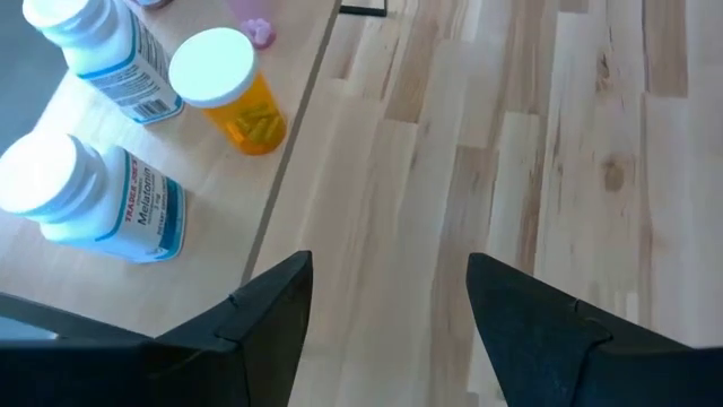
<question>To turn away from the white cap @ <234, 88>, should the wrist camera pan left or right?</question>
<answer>Right.</answer>
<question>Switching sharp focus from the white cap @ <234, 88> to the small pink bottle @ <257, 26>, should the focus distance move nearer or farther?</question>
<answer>Farther.</answer>
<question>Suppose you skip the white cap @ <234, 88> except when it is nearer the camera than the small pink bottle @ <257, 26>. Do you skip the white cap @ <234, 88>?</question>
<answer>No.</answer>
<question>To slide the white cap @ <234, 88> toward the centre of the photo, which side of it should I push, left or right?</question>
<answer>Left.</answer>
